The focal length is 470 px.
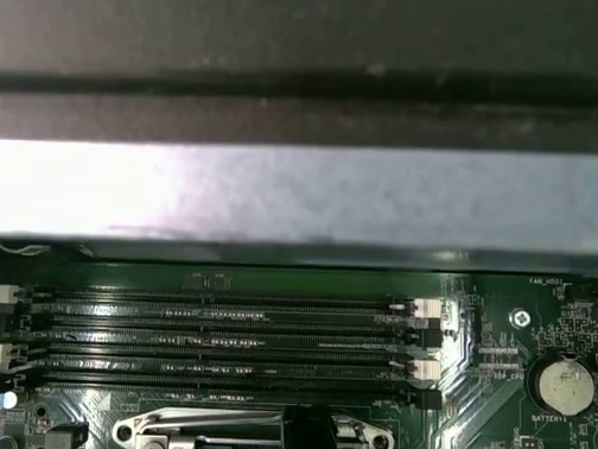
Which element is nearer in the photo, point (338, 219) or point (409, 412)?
point (338, 219)

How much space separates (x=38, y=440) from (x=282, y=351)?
0.314 ft

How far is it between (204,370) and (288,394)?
0.032m

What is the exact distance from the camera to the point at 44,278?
0.570 ft

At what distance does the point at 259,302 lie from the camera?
0.175 metres

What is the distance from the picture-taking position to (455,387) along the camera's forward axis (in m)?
0.175

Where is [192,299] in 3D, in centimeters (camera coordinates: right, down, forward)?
(-4.0, 2.8, 17.5)

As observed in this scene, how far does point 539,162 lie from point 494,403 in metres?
0.169

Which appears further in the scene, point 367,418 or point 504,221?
point 367,418

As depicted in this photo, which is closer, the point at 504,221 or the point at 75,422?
the point at 504,221

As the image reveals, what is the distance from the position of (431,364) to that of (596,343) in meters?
0.071

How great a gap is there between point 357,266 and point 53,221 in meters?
0.153

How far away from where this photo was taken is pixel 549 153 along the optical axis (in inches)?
1.24

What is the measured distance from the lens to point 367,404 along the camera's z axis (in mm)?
172

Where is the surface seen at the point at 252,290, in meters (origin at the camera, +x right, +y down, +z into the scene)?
(-0.018, 0.025, 0.176)

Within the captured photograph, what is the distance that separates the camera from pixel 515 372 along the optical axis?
0.177 m

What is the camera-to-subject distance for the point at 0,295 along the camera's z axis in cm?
15.6

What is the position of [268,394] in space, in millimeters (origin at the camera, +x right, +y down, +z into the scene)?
(-11, 62, 170)

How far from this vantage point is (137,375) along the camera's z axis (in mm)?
170

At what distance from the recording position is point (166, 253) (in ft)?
0.575
